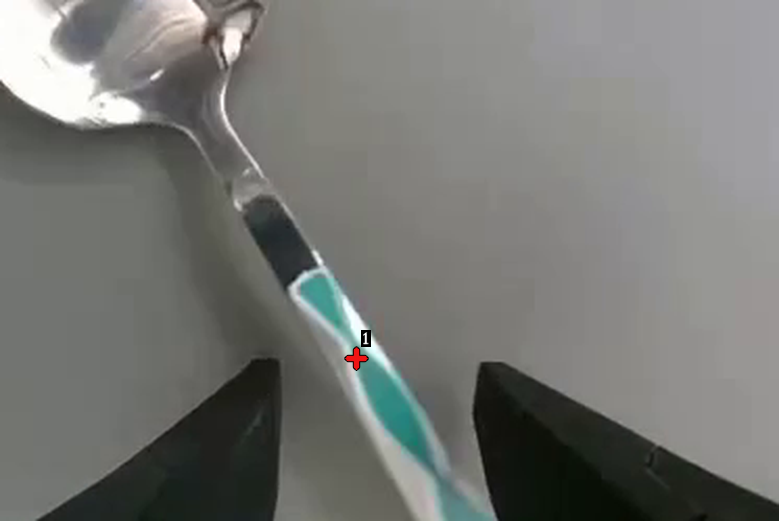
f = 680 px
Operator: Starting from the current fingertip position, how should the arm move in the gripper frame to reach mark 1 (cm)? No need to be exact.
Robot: Looks like 1 cm to the left, 1 cm up and 1 cm back.
